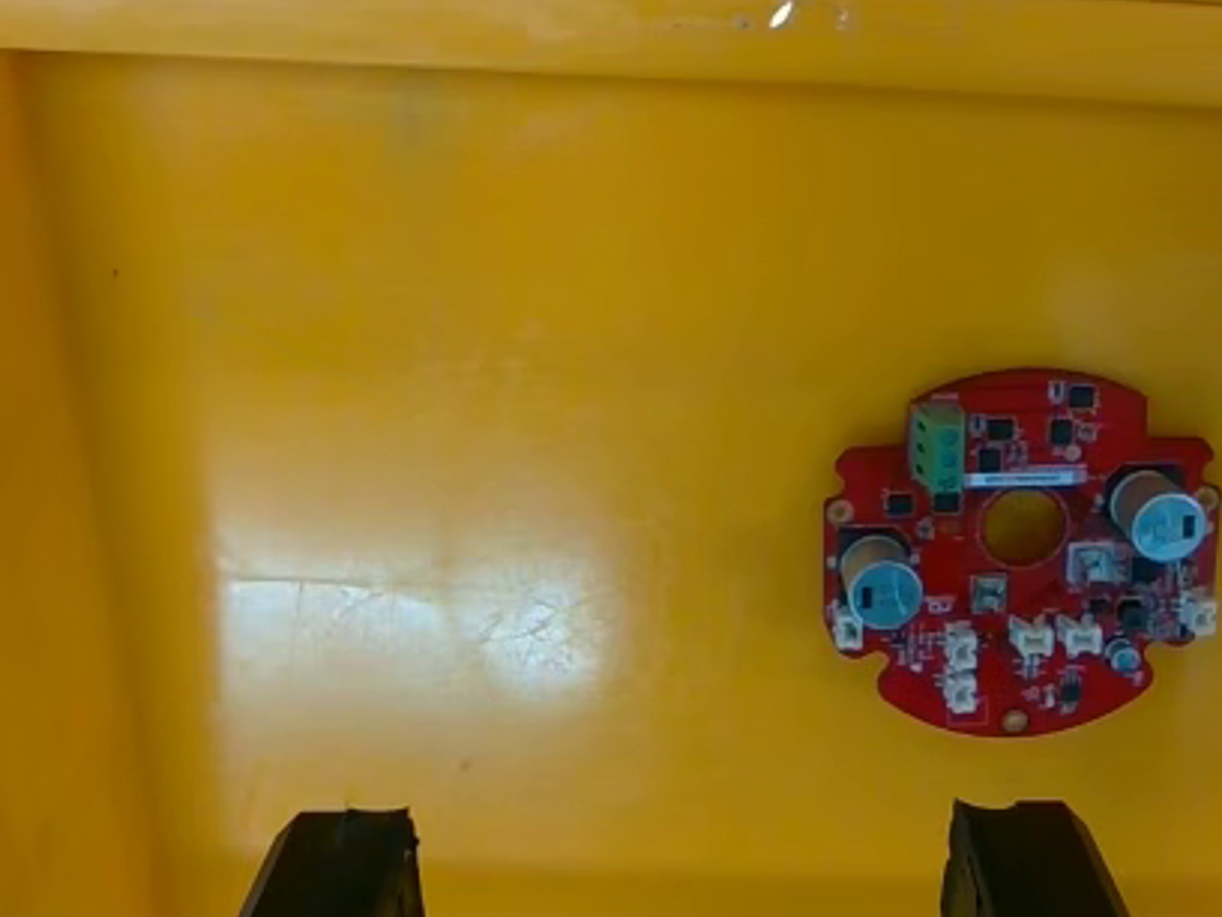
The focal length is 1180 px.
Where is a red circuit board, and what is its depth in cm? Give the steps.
Pixel: (974, 648)
Edge pixels: (825, 552), (1214, 552)
Size in pixels = 1214 − 825 = 389 px
Actual size ≈ 9.0 cm
Distance from the camera = focal length × actual size ÷ size in pixels = 1180 × 9.0 ÷ 389 = 27.3 cm
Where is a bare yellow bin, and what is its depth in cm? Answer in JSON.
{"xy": [486, 13], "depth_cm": 17.0}
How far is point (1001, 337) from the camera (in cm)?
25.8
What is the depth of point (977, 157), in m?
0.243
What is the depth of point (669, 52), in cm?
17.2
